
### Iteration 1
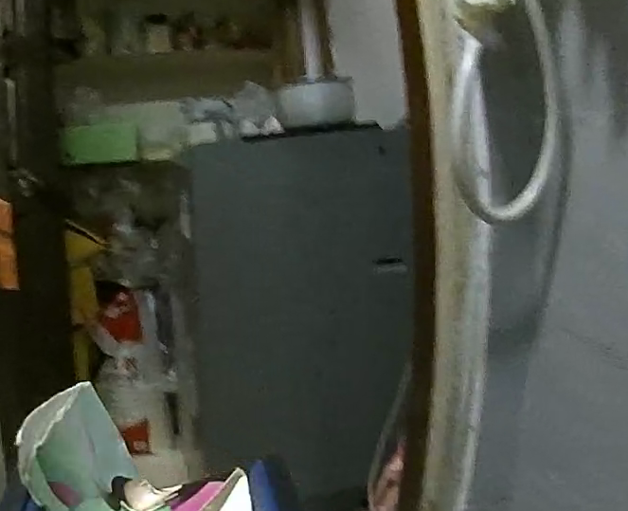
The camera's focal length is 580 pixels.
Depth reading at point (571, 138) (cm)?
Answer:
73.5
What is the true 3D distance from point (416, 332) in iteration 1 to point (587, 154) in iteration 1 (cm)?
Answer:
40.8

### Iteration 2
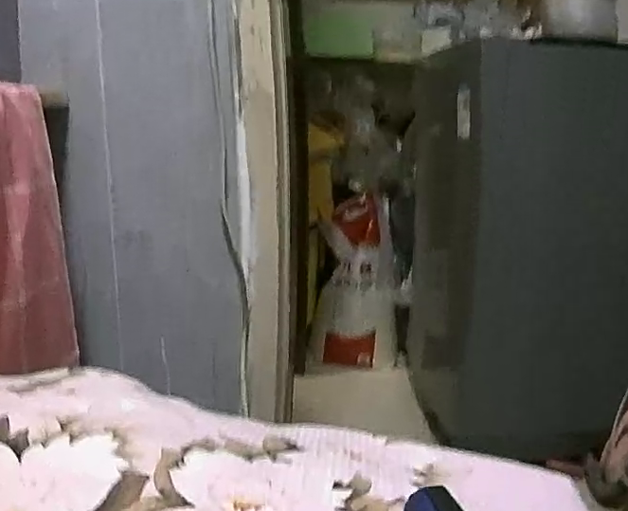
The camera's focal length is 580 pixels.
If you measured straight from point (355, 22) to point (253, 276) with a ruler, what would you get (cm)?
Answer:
128.2
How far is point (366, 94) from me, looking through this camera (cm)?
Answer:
169.9

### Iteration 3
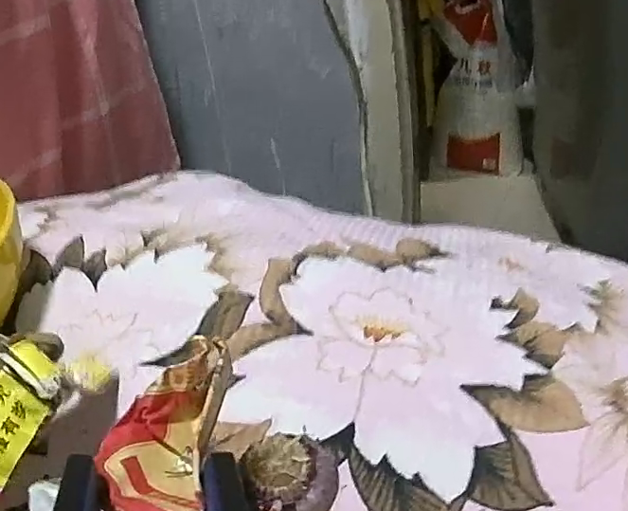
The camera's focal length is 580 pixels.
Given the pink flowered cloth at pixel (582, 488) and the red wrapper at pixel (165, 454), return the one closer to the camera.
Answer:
red wrapper
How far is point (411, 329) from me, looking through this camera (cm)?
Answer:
20.5
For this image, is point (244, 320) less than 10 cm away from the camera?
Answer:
no
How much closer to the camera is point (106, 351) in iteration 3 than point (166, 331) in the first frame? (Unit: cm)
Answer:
142.3

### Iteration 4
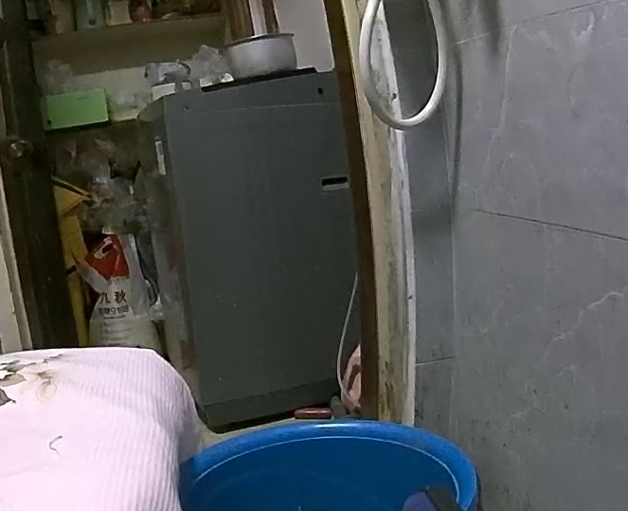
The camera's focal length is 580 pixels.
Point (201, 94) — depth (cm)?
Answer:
129.0
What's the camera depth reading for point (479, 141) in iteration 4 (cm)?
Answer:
97.4

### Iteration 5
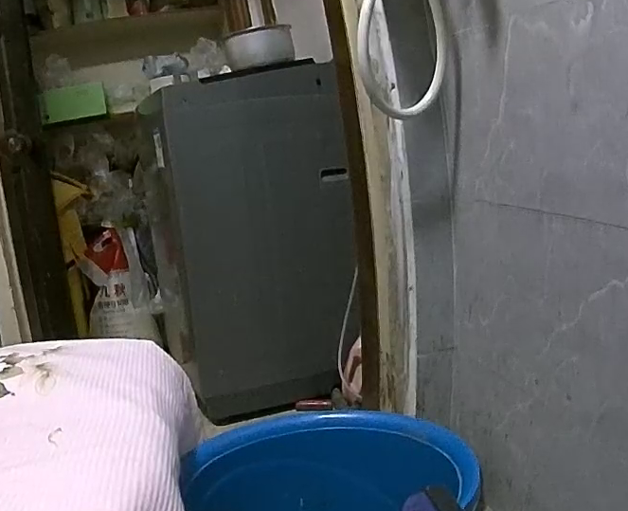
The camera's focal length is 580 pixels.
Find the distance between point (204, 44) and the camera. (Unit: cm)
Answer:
220.1
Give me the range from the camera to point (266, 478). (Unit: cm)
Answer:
56.9
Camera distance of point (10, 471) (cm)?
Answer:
31.8
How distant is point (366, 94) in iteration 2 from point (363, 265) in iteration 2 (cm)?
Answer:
51.2
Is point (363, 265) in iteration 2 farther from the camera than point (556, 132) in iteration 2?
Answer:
yes
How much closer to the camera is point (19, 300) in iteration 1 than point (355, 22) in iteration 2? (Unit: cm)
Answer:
31.2
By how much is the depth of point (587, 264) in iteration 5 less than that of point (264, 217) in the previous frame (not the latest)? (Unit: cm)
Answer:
62.1
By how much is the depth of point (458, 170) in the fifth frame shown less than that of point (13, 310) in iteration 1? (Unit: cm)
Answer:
35.0
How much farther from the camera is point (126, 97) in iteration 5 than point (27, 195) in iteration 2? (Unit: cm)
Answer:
157.5
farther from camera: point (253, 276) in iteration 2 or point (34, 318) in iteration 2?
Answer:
point (253, 276) in iteration 2
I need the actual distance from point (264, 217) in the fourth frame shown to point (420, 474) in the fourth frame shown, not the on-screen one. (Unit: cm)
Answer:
93.1
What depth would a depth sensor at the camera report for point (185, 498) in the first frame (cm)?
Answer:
11.4
